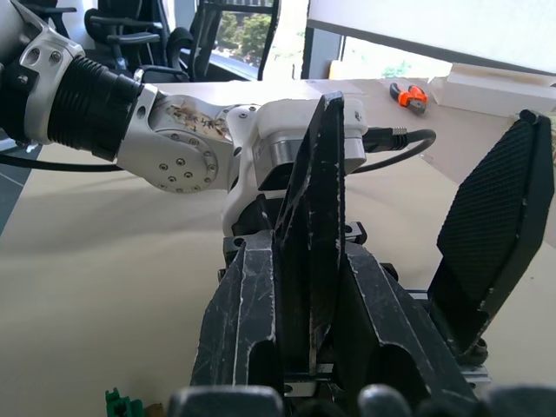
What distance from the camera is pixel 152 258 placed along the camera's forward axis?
0.714 feet

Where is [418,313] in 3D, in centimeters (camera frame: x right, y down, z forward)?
(2.6, 2.0, 6.4)

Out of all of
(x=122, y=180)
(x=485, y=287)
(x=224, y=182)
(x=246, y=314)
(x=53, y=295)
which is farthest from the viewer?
(x=122, y=180)

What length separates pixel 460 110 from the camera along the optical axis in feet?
1.842

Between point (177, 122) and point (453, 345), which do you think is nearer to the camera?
point (453, 345)

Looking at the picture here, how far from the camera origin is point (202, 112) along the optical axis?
0.223 m

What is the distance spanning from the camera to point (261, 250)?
0.078m

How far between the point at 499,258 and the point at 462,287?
22 mm

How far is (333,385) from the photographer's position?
86 millimetres

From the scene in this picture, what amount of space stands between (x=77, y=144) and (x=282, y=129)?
0.149m

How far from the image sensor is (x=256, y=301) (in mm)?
63

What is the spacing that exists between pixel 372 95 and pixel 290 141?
20.41 inches

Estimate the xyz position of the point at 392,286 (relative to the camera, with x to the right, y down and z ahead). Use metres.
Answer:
(0.023, 0.016, 0.069)

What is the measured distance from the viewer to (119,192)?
10.87 inches

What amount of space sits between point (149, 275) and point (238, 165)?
0.086 m

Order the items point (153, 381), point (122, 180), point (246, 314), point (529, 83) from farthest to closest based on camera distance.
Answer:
point (529, 83) > point (122, 180) > point (153, 381) > point (246, 314)

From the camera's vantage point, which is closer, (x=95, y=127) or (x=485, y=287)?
(x=485, y=287)

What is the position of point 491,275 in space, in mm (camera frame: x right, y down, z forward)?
(61, 20, 97)

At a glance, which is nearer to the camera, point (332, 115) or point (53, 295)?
point (332, 115)

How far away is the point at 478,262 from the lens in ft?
0.339

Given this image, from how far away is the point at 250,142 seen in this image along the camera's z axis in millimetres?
159

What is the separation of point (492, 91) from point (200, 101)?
51.4 centimetres

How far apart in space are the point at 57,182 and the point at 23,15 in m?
0.134
